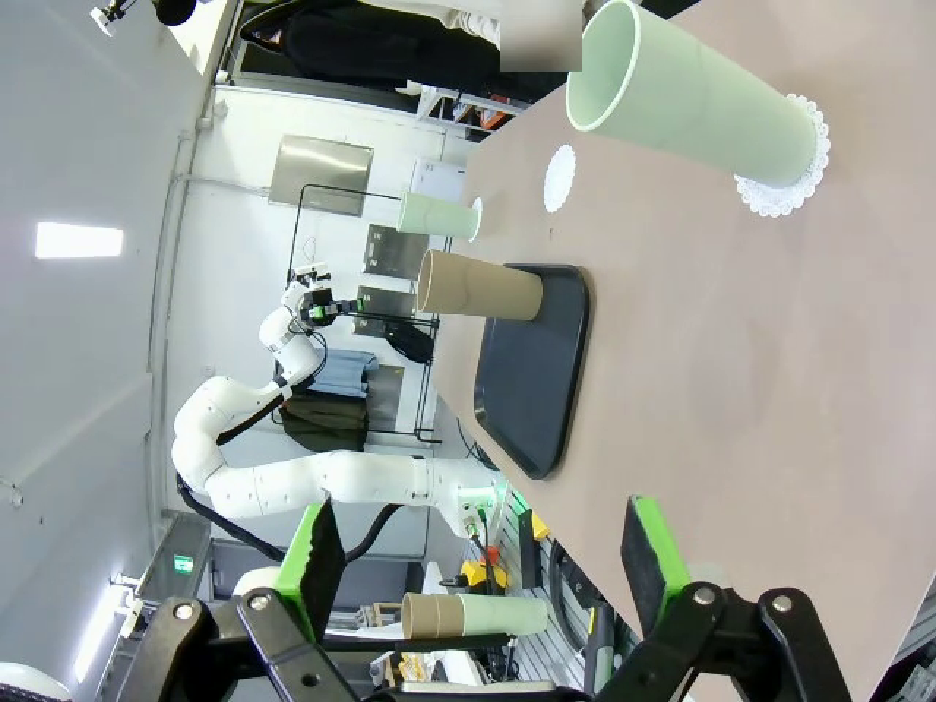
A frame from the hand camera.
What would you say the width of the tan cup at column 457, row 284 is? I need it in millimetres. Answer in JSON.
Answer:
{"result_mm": 69}
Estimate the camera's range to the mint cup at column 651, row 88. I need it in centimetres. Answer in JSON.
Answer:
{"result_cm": 24.1}
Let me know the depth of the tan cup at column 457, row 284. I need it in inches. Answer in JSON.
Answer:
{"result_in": 26.0}
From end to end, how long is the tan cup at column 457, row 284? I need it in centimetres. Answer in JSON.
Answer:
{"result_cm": 17.1}
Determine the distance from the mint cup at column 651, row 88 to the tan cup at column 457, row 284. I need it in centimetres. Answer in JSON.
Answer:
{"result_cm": 43.8}
